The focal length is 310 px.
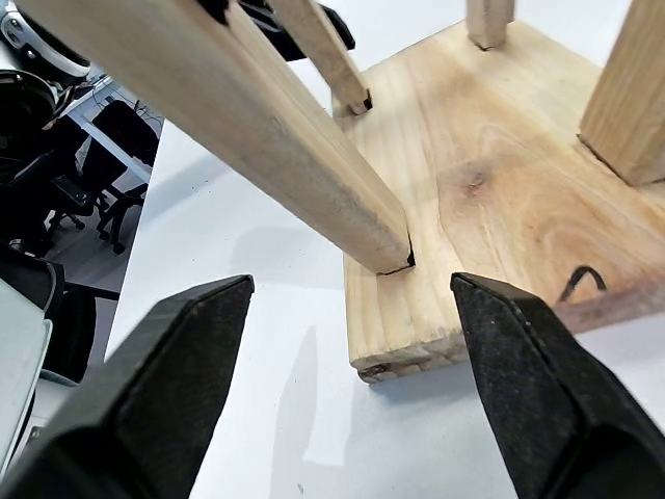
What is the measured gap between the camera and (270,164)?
0.079 metres

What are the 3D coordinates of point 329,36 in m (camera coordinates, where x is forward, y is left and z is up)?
(0.188, 0.009, 0.136)

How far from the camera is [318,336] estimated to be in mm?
155

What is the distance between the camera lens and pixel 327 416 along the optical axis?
0.130 metres

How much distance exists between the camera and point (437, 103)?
189 millimetres

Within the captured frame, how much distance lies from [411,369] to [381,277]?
0.124 feet

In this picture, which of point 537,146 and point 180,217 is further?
point 180,217

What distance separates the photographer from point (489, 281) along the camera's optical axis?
0.279ft

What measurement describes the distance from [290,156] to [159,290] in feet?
0.712

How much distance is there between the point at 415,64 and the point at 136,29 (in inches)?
8.60

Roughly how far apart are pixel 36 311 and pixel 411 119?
0.272 m

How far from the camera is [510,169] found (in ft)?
0.431

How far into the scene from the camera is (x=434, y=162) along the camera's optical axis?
15.6 cm

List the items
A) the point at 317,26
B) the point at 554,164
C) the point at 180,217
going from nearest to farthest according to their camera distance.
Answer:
the point at 554,164 < the point at 317,26 < the point at 180,217

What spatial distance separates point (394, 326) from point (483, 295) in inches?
1.63

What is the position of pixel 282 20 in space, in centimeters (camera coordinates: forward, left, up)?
(17.7, 3.6, 13.7)

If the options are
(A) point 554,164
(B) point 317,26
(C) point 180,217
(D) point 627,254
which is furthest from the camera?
(C) point 180,217

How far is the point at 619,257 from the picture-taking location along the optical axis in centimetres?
9.5

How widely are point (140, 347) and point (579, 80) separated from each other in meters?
0.205

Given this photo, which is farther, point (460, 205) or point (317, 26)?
point (317, 26)

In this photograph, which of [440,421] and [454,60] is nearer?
[440,421]

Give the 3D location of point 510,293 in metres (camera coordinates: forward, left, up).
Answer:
(0.074, -0.038, -0.007)

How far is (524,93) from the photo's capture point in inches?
6.39
